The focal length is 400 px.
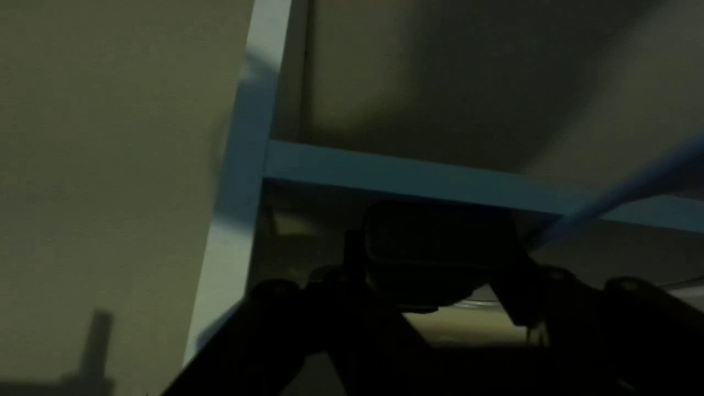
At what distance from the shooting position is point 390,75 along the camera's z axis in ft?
1.214

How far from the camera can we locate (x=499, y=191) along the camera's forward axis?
5.43 inches

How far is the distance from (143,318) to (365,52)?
38.4cm

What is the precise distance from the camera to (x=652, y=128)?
1.396 ft

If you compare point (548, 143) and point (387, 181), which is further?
point (548, 143)

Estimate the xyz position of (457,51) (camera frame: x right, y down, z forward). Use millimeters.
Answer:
(85, -124, 335)

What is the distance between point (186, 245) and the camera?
0.498m

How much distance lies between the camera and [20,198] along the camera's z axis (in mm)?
480

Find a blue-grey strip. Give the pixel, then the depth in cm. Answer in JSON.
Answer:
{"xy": [632, 189], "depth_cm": 10.0}

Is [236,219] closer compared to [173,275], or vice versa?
[236,219]

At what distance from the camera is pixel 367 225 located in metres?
0.133

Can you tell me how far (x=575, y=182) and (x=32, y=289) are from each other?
0.693 m

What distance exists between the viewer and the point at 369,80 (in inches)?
14.93

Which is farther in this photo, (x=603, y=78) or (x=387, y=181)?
(x=603, y=78)

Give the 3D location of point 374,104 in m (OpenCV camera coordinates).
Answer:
(0.021, -0.099, 0.420)

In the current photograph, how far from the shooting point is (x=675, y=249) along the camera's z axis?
170 millimetres

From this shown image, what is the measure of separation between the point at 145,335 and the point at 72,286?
0.101m
